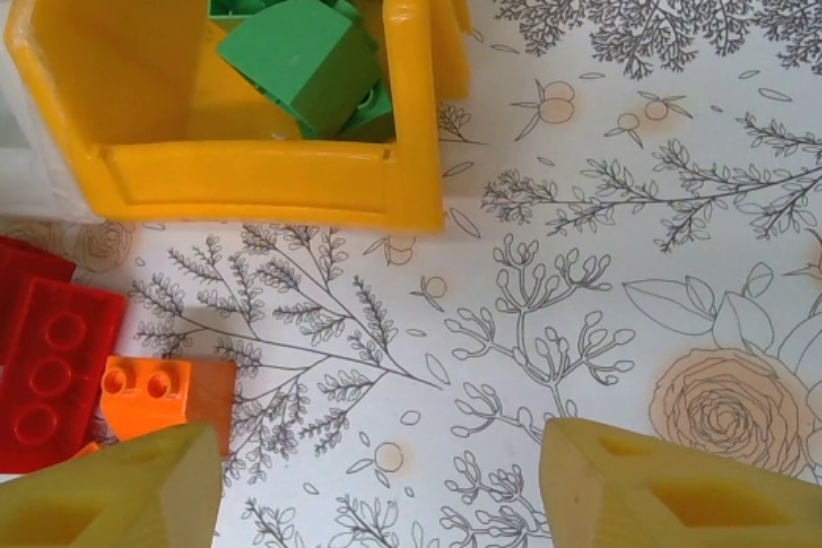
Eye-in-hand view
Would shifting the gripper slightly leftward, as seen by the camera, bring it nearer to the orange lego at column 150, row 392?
yes
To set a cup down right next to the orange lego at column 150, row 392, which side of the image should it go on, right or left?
left
